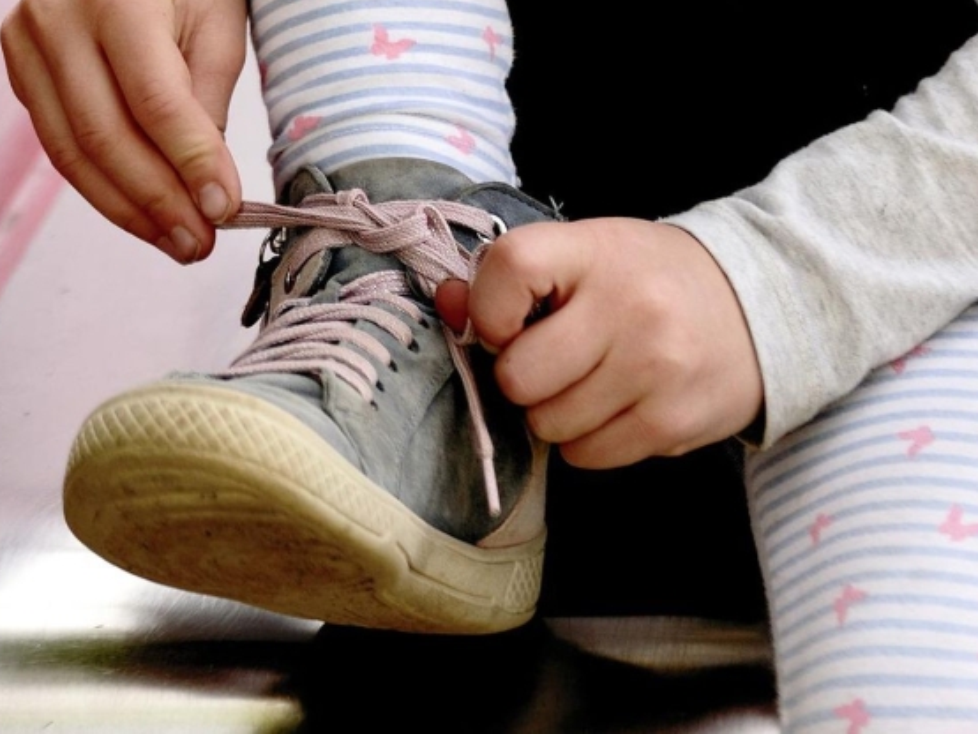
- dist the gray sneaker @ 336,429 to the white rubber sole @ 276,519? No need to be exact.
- 0.04m.
